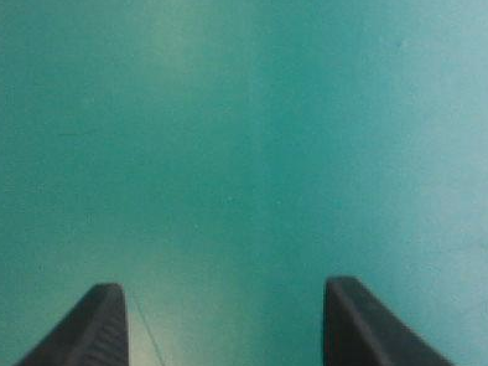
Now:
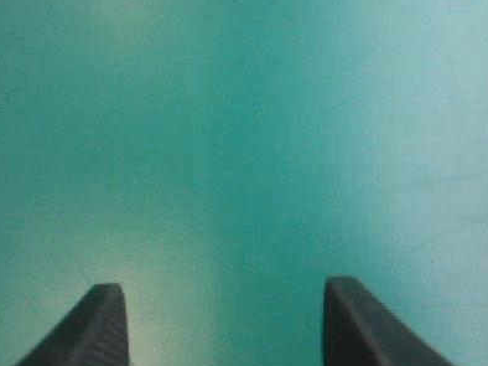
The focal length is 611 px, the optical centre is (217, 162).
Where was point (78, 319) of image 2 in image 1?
on the gripper
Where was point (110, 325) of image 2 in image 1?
on the gripper
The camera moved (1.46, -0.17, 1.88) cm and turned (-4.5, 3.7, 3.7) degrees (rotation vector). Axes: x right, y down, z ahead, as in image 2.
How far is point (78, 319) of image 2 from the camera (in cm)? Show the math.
Same point in image 1: it moves with the camera, so can't triangulate
Depth ≈ 10.0 cm
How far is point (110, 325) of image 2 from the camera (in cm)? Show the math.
Same point in image 1: it moves with the camera, so can't triangulate
Depth ≈ 10.4 cm
